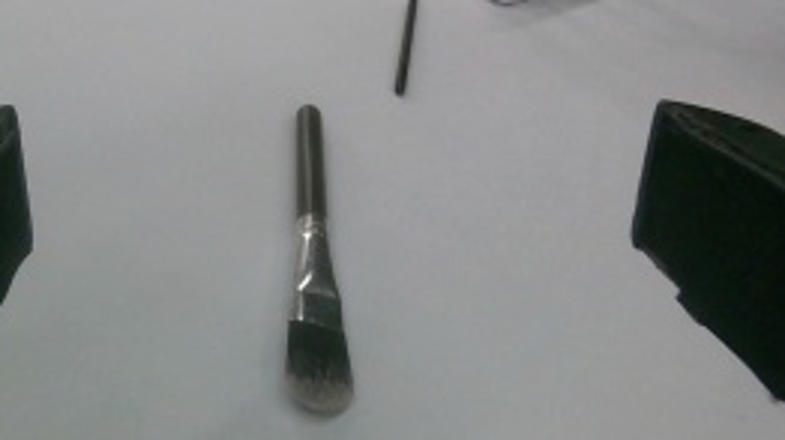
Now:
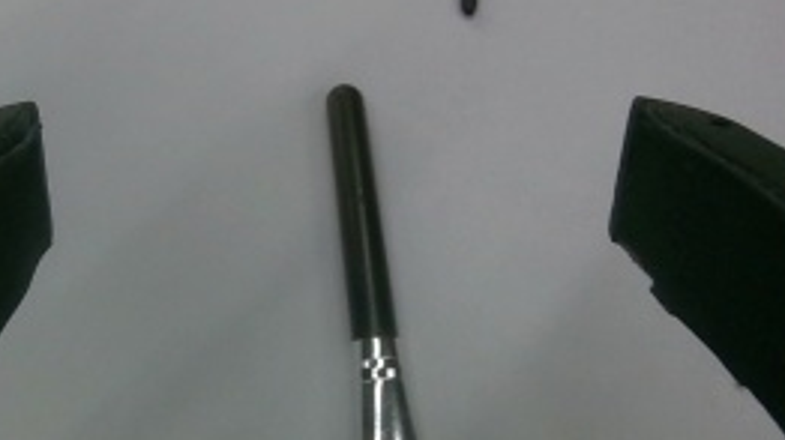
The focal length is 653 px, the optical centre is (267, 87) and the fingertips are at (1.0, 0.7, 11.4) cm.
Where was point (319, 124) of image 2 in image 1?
[286, 134]
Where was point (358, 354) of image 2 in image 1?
[298, 229]
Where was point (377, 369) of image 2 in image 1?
[306, 229]
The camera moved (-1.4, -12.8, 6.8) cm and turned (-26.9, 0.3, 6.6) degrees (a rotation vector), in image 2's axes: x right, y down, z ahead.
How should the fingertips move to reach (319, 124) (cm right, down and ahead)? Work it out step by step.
Match in image 1: (286, 134)
Lens distortion: small
Corrected for the turn = (286, 134) rotated by (26.9, -0.3, -6.6) degrees = (271, -189)
Parallax in y = -189 - 124 = -313 px
Pixels from centre = -189 - 87 = -276 px
Depth = (focal length * move down - pixels from centre * move ahead) / parallax = (653 * (-12.8) - (-276) * 6.8) / (-313) = (-8358.4 - (-1876.8)) / (-313) = -6481.6 / (-313) = 20.7 cm
Right of the camera = (x - centre x) * depth / focal length = (319 - 267) * 20.7 / 653 = 1.6 cm
Down from the camera = (y - centre y) * depth / focal length = (124 - 87) * 20.7 / 653 = 1.2 cm
From the fingertips = (right, down, depth) - fingertips = (1.6, 1.2, 20.7) - (1.0, 0.7, 11.4) = (0.6, 0.5, 9.3) cm
Would the fingertips close on that exact spot? no
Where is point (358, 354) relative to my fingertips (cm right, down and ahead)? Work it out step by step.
Match in image 1: (298, 229)
Lens distortion: small
Corrected for the turn = (298, 229) rotated by (26.9, -0.3, -6.6) degrees = (293, -87)
Parallax in y = -87 - 354 = -441 px
Pixels from centre = -87 - 87 = -174 px
Depth = (focal length * move down - pixels from centre * move ahead) / parallax = (653 * (-12.8) - (-174) * 6.8) / (-441) = (-8358.4 - (-1183.2)) / (-441) = -7175.2 / (-441) = 16.3 cm
Right of the camera = (x - centre x) * depth / focal length = (358 - 267) * 16.3 / 653 = 2.3 cm
Down from the camera = (y - centre y) * depth / focal length = (354 - 87) * 16.3 / 653 = 6.7 cm
From the fingertips = (right, down, depth) - fingertips = (2.3, 6.7, 16.3) - (1.0, 0.7, 11.4) = (1.3, 6.0, 4.9) cm
Would the fingertips close on that exact spot? no
